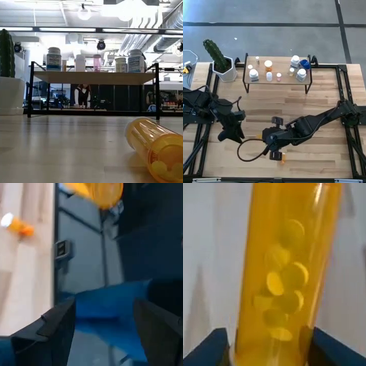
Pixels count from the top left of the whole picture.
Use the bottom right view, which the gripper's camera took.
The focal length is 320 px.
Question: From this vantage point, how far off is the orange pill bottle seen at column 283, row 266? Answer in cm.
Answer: around 8.3 cm

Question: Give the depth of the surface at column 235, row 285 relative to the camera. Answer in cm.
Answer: around 36.2 cm

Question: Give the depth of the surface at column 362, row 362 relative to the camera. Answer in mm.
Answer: around 81 mm

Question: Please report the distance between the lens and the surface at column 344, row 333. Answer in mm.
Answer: around 358 mm

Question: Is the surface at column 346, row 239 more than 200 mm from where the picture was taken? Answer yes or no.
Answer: yes

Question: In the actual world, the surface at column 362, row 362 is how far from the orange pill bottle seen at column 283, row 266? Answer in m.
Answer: around 0.031 m

